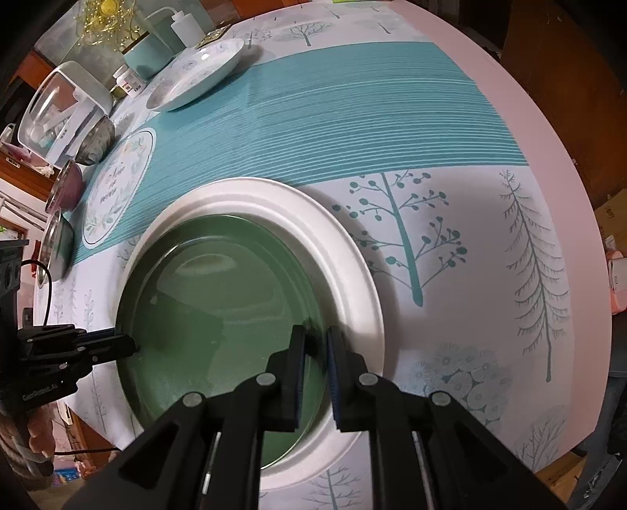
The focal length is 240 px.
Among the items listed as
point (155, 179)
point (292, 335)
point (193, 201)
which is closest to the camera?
point (292, 335)

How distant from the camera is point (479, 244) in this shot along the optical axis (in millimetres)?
129

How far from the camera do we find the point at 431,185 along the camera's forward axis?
0.144 m

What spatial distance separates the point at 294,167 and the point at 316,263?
0.084 metres

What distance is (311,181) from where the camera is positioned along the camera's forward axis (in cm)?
16.5

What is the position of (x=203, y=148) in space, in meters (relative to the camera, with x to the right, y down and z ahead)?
(-0.114, -0.125, 0.204)

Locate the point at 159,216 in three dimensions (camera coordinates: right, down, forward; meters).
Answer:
(-0.133, -0.046, 0.172)

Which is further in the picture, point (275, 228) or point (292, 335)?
point (275, 228)

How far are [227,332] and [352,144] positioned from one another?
0.161m

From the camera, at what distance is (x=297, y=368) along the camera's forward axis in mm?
86

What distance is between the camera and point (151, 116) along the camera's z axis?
0.885 ft

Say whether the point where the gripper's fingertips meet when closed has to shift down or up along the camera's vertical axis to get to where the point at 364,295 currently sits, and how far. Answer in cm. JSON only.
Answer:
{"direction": "up", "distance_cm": 2.3}

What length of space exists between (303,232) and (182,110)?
288 millimetres

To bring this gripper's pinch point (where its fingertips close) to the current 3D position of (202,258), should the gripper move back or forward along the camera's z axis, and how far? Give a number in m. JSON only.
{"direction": "forward", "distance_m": 0.030}

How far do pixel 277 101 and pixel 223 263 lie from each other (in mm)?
173

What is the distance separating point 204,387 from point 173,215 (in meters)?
0.135

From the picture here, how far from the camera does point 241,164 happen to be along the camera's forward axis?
18.5 centimetres

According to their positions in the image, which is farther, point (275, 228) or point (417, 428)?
point (275, 228)

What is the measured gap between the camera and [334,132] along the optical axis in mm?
171

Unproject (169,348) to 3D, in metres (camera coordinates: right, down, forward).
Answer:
(-0.110, 0.059, 0.151)

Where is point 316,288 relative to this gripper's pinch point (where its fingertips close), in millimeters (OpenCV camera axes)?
(0, -26, 5)

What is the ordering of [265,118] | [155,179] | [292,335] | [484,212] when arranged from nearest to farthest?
1. [292,335]
2. [484,212]
3. [265,118]
4. [155,179]

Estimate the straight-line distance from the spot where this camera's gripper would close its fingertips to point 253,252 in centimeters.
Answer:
6.5

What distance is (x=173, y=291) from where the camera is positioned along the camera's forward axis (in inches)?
6.32

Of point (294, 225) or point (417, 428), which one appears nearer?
point (417, 428)

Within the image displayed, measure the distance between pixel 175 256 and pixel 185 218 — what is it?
31 mm

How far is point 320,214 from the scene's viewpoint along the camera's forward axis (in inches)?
5.36
